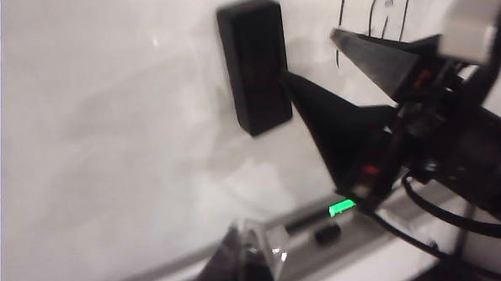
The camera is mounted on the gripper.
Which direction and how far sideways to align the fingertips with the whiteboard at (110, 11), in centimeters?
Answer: Approximately 11.3 cm to the left.
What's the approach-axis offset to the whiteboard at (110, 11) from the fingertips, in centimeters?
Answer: 20.5 cm in the pointing direction.
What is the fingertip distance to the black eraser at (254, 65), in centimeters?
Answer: Estimated at 25.4 cm.
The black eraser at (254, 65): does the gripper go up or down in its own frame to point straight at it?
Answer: Go down.
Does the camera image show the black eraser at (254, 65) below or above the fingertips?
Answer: The black eraser at (254, 65) appears above the fingertips in the camera image.
